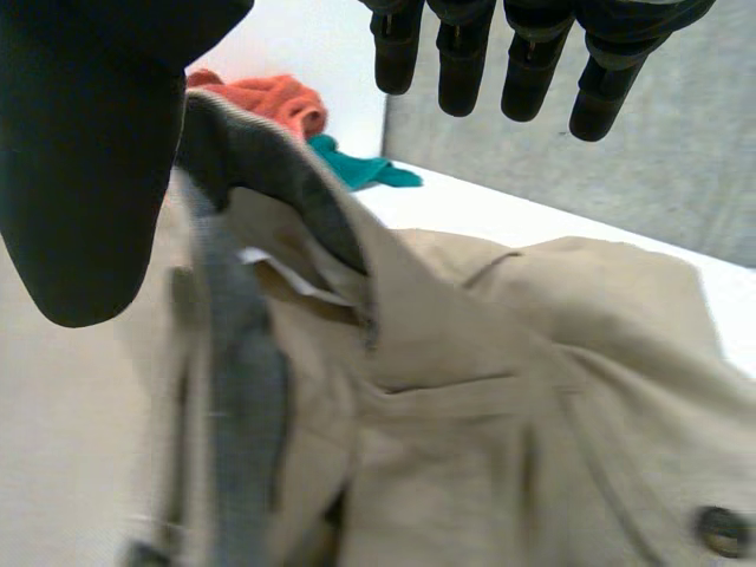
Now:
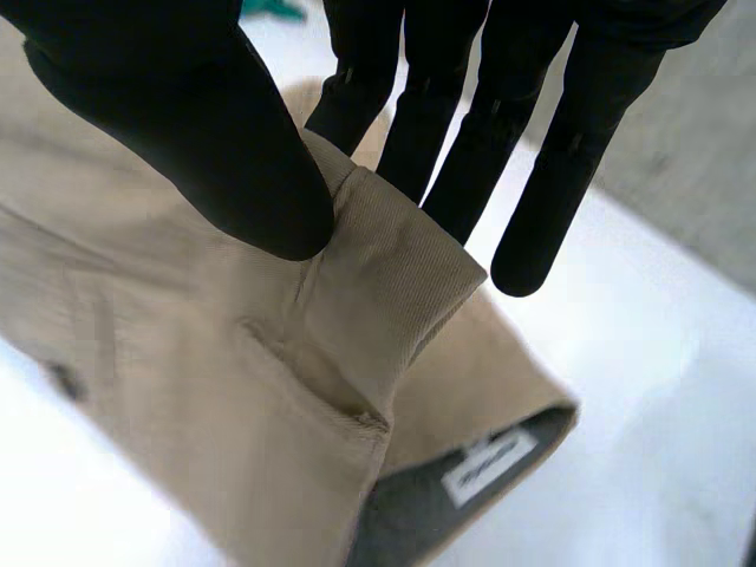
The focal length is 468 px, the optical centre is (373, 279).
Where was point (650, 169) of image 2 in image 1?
out of view
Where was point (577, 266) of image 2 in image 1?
out of view
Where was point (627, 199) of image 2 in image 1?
out of view
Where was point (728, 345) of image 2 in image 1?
out of view
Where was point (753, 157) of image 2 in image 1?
out of view
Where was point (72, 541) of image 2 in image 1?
out of view
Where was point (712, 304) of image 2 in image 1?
out of view
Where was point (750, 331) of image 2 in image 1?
out of view
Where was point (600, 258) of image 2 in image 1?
out of view
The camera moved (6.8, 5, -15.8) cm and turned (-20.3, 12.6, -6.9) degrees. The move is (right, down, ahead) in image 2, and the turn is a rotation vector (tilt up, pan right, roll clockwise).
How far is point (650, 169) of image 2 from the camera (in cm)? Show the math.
Match in image 1: out of view, so can't triangulate
Depth: about 59.7 cm
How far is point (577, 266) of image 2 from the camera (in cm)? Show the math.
Match in image 1: out of view, so can't triangulate
Depth: about 48.4 cm
